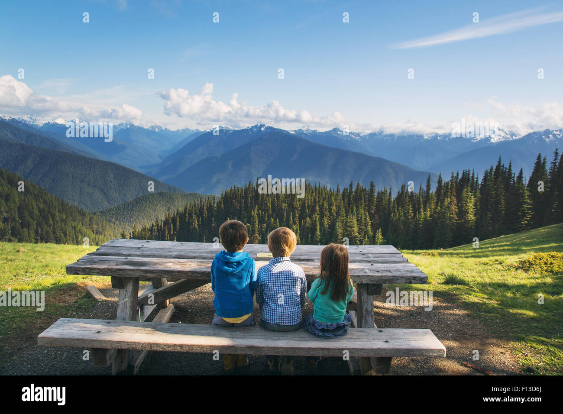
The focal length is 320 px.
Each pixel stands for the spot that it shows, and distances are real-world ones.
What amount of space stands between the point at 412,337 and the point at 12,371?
274 inches

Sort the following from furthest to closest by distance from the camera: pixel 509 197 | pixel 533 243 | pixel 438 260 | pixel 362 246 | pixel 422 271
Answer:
pixel 509 197 → pixel 533 243 → pixel 438 260 → pixel 362 246 → pixel 422 271

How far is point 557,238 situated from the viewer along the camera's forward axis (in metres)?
27.8

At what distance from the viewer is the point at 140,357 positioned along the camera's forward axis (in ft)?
19.3

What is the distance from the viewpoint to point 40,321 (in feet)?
25.0

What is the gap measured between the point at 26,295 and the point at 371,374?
983 cm

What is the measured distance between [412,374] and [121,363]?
521cm

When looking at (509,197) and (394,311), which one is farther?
(509,197)

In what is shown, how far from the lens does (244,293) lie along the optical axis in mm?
5242

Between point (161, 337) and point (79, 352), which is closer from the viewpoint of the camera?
point (161, 337)

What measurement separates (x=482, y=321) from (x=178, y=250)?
7.71 m

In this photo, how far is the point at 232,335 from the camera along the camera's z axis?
16.3 ft

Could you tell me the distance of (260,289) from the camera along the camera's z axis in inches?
209

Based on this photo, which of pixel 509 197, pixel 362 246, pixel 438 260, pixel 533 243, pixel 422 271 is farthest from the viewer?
pixel 509 197

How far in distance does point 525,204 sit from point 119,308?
7556cm

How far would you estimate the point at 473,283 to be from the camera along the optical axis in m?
11.4

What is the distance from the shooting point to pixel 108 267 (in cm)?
577

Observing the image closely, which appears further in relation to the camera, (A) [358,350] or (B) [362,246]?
(B) [362,246]

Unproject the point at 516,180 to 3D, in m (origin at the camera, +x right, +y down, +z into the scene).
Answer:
(51.44, -5.82, 68.88)

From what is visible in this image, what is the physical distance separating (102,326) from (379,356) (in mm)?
4503

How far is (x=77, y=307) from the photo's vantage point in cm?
868

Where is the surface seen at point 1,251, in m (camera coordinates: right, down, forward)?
(-14.36, 2.28, 16.19)
